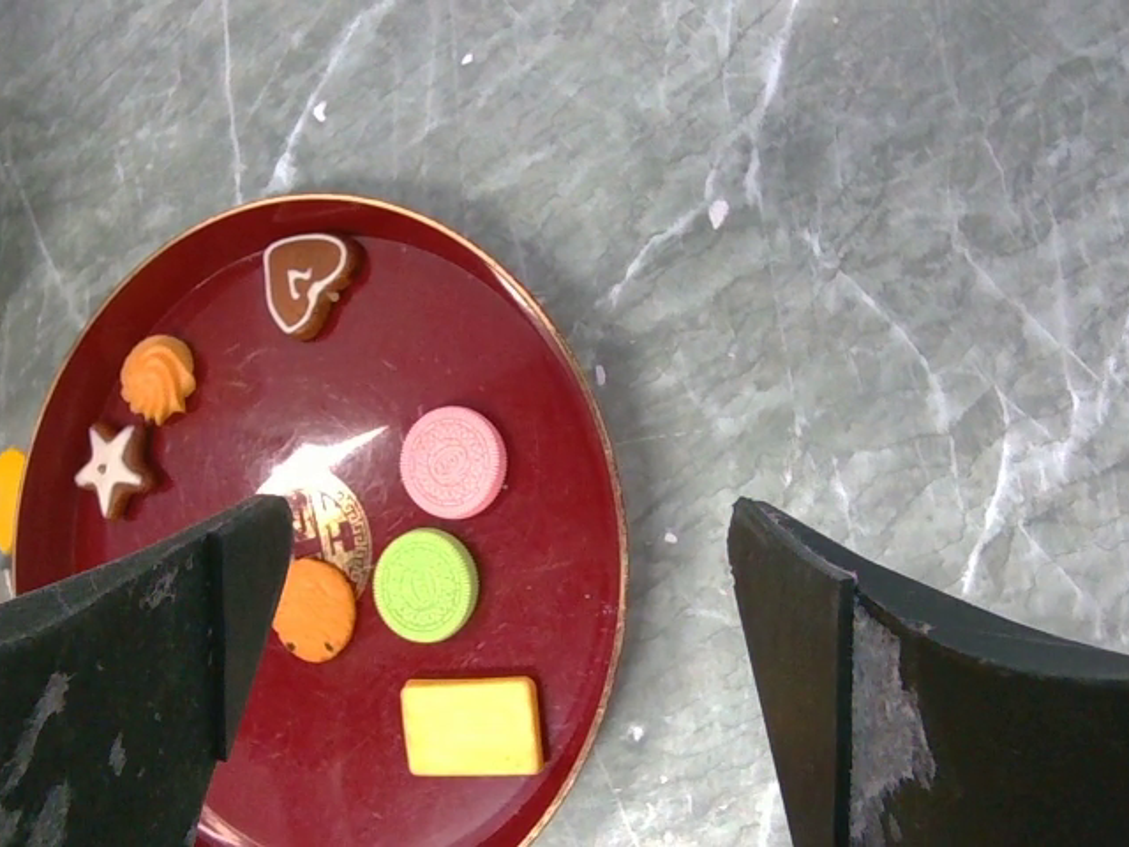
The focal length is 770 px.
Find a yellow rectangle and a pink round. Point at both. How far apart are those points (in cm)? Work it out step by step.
Yellow rectangle: pixel (470, 715), depth ≈ 29.2 cm
Pink round: pixel (454, 459), depth ≈ 30.6 cm
Difference across the image ≈ 9.8 cm
Depth difference = 30.6 - 29.2 = 1.4 cm
Distance = √(difference across the image² + depth difference²) = √(9.8² + 1.4²) = 9.9 cm
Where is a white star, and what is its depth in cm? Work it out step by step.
Pixel: (104, 472)
Edge pixels: (109, 440), (109, 514)
Size in the image = 514 - 440 = 74 px
Actual size ≈ 3.5 cm
Depth = focal length · actual size / size in the image = 770 · 3.5 / 74 = 36.4 cm
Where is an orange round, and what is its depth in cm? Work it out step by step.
Pixel: (318, 600)
Edge pixels: (302, 659), (332, 565)
Size in the image = √((332 - 302)² + (659 - 565)²) = 99 px
Actual size ≈ 4.2 cm
Depth = focal length · actual size / size in the image = 770 · 4.2 / 99 = 32.7 cm
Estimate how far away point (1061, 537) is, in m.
0.242
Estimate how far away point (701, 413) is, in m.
0.285
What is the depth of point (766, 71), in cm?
28.7
